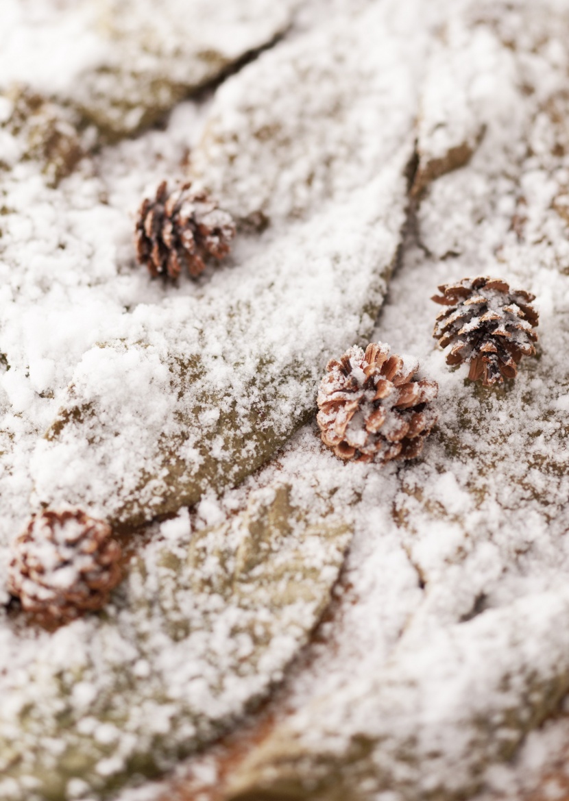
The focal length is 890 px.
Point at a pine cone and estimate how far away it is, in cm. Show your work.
Position in the image: (374, 406)
Edge pixels: (326, 368), (422, 441)
Size in pixels = √((422 − 326)² + (441 − 368)²) = 121 px
Real size ≈ 1.7 cm
Depth = focal length × real size ÷ size in pixels = 890 × 1.7 ÷ 121 = 12.5 cm
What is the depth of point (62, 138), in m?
0.15
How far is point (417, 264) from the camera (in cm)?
14.7
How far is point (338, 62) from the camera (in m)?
0.16
